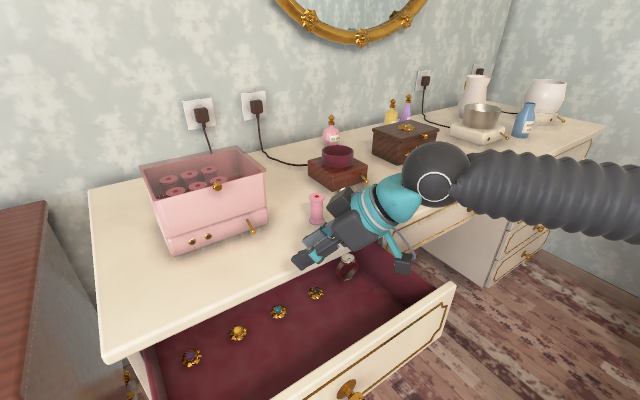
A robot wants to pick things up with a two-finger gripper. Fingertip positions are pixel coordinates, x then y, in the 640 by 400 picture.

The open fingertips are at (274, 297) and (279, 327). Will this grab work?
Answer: Yes

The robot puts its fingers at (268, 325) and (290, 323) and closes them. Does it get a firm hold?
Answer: No

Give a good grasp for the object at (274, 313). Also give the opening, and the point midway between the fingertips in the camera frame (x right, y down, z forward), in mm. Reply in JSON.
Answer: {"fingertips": [[265, 313], [291, 309]], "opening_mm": 54, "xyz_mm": [-88, 237, 660]}

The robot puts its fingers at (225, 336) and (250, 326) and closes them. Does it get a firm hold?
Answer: Yes

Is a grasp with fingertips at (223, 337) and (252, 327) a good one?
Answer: Yes

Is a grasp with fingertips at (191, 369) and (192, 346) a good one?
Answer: Yes

